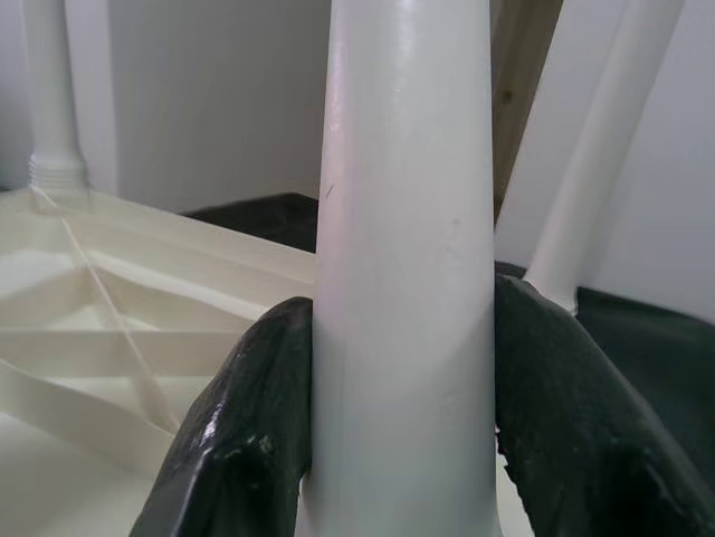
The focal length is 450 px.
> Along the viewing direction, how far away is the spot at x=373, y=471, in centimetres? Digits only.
7.5
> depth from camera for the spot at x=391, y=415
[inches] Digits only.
3.0
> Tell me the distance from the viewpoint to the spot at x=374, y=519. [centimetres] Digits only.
7.4
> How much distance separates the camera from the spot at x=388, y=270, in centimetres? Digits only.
7.7
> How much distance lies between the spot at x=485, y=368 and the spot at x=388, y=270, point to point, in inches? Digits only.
1.0
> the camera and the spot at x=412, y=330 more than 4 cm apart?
Yes
